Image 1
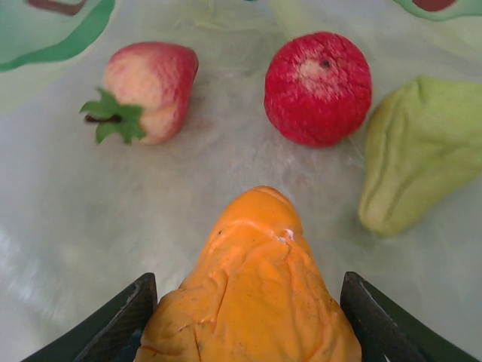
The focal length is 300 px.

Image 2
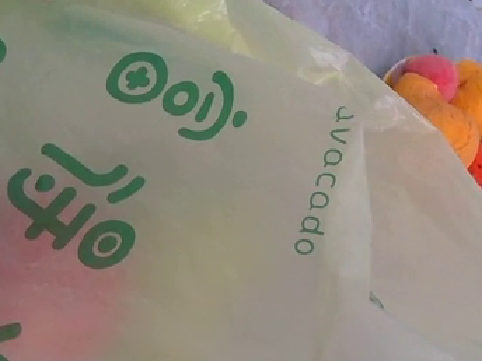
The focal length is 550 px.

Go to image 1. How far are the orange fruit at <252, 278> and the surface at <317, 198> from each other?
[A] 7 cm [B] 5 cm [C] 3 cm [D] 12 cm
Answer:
D
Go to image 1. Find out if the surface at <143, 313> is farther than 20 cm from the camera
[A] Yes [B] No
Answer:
B
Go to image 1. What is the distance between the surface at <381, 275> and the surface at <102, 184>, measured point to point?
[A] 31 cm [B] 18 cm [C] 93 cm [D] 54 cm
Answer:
B
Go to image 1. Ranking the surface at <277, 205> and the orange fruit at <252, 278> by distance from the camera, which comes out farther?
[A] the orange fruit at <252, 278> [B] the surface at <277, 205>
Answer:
B
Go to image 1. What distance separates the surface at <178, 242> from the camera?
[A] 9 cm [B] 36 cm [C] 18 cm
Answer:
C
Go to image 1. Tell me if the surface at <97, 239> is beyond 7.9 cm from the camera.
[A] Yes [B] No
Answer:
A
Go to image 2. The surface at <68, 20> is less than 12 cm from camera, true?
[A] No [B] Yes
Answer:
A
